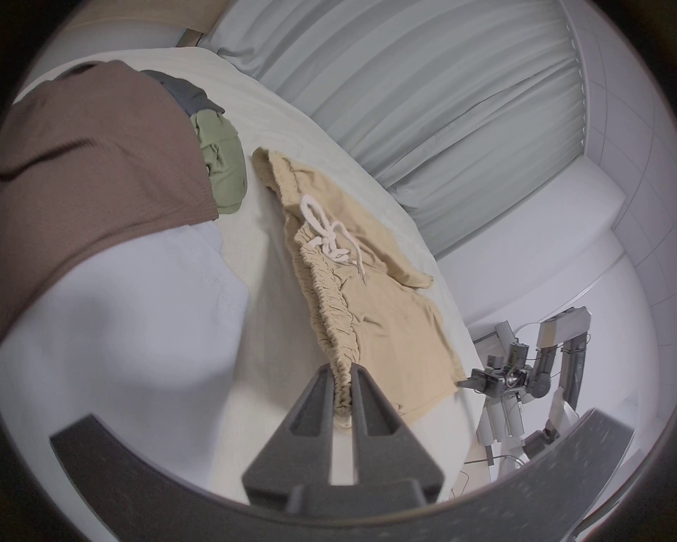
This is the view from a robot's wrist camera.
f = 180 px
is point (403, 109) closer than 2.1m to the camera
Yes
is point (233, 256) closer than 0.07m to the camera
No
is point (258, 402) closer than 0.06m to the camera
No
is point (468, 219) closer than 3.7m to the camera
Yes
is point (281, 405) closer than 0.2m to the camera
Yes
